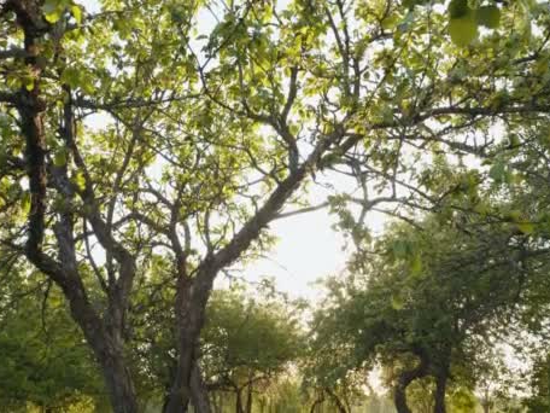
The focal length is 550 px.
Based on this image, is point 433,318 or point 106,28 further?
point 433,318

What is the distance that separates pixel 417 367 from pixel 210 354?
1332 cm

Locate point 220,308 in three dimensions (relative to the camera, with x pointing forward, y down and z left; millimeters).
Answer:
(36047, 6662, 3588)

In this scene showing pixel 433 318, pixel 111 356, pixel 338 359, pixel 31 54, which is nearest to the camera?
pixel 31 54

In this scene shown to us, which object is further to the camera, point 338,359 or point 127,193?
point 338,359

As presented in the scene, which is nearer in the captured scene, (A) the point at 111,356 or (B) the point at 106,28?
(A) the point at 111,356

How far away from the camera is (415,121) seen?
6.91 metres

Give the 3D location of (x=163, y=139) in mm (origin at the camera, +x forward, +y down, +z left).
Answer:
(8250, -1001, 1668)

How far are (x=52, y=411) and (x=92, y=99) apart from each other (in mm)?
31193

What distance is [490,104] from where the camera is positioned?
260 inches

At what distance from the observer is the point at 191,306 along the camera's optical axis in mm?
7951

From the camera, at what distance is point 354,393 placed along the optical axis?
3576 cm

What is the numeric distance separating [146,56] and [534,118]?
5.45 metres

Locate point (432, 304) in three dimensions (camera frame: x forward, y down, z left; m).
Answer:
(22.99, 4.10, -6.57)

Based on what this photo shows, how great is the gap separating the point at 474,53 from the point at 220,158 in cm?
527

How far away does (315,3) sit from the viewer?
7552 mm

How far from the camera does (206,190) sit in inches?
390

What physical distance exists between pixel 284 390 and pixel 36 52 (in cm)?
3853

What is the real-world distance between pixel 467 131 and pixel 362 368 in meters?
25.8

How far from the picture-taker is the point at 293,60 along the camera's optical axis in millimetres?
7179

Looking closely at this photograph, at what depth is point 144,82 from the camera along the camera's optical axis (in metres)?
7.44

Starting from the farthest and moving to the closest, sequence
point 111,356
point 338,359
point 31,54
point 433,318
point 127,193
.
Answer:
point 338,359 > point 433,318 > point 127,193 > point 111,356 > point 31,54

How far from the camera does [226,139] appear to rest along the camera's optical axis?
9.82m
